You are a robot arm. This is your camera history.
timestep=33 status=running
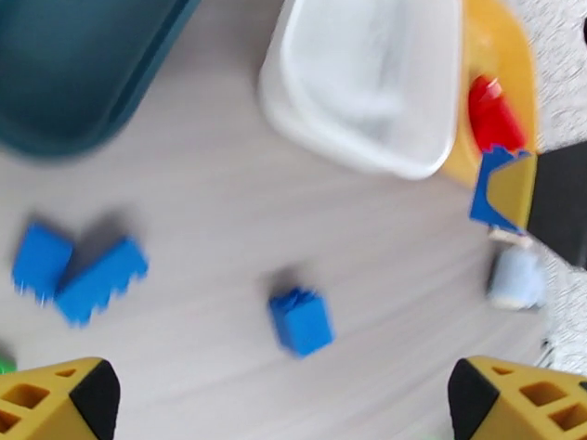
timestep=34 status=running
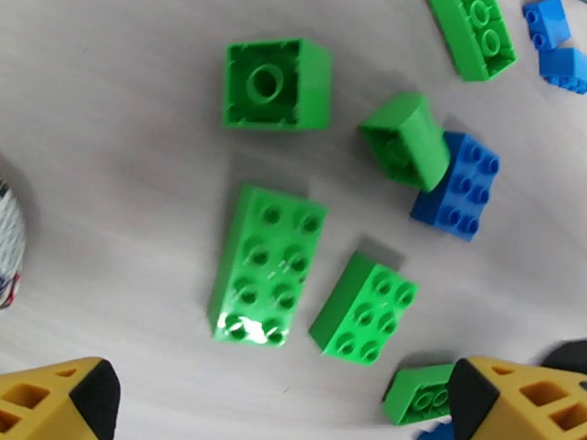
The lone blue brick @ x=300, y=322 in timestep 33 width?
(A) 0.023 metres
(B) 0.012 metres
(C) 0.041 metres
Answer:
(C)
